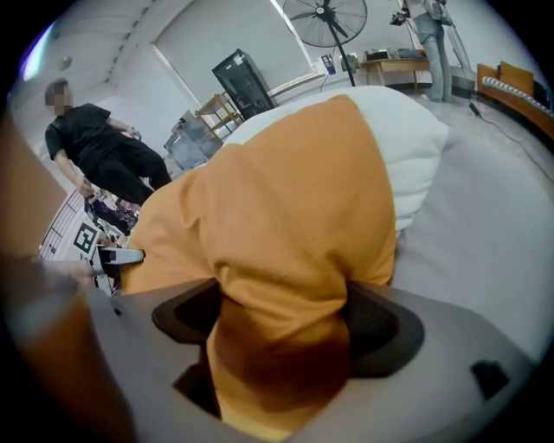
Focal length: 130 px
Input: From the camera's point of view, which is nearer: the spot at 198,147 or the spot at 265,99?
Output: the spot at 265,99
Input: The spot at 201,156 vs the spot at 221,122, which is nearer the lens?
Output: the spot at 221,122
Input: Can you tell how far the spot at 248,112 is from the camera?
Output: 1.3 meters
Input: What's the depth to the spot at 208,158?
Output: 1.7 meters
